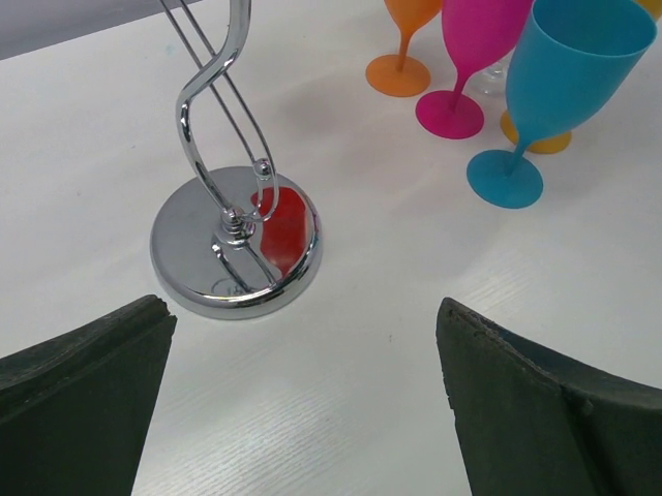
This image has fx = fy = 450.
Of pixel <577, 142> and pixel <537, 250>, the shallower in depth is pixel <537, 250>.
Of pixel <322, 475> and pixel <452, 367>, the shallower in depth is pixel <452, 367>.
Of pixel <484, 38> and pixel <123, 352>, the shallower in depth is pixel <123, 352>.
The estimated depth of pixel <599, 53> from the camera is 339 millimetres.
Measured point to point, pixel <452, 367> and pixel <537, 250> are 316 millimetres apart.
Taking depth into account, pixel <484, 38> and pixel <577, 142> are 181 millimetres apart.
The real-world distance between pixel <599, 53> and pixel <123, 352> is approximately 380 millimetres.
